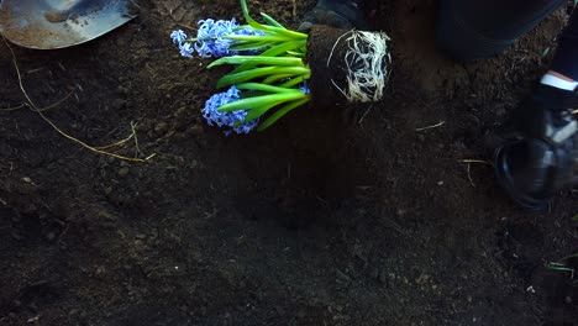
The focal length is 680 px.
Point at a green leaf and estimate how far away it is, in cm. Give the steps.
Position in the image: (258, 61)
Endpoints: (209, 64), (301, 61)
Size in the image = sqrt((301 - 209)^2 + (64 - 61)^2) = 92 px
Real size ≈ 11.5 cm
Depth = focal length * real size / size in the image = 680 * 11.5 / 92 = 85.0 cm
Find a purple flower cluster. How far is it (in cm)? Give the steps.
Position in the image: (211, 38)
Endpoints: (175, 43), (261, 31)
Size in the image = sqrt((261 - 175)^2 + (43 - 31)^2) = 87 px
Real size ≈ 11.0 cm
Depth = focal length * real size / size in the image = 680 * 11.0 / 87 = 86.0 cm
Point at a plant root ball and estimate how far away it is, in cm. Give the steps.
Position in the image: (347, 66)
Endpoints: (309, 64), (389, 67)
Size in the image = sqrt((389 - 309)^2 + (67 - 64)^2) = 80 px
Real size ≈ 9.5 cm
Depth = focal length * real size / size in the image = 680 * 9.5 / 80 = 80.8 cm
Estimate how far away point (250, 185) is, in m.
0.91
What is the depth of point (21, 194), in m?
0.85
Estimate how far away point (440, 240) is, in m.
0.90
